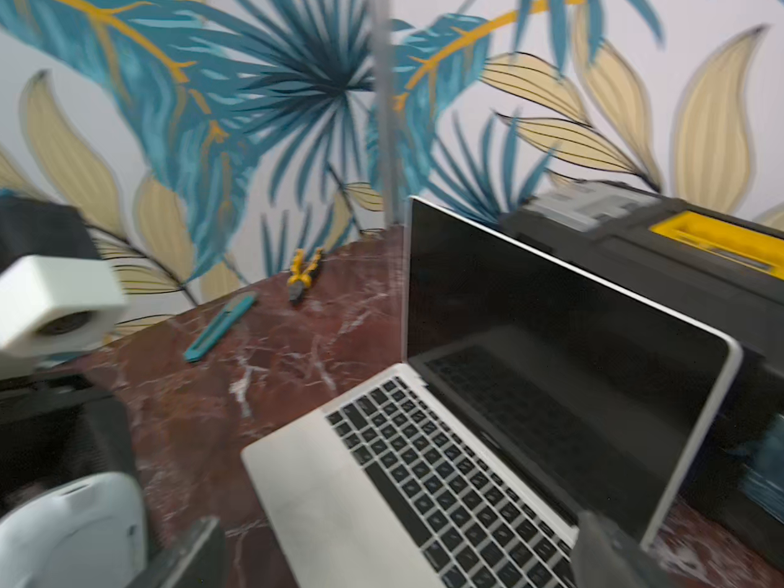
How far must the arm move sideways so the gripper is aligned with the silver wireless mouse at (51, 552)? left: 11 cm
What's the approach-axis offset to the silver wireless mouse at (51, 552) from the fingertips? 2 cm
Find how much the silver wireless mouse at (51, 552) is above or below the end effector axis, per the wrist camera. down: 4 cm
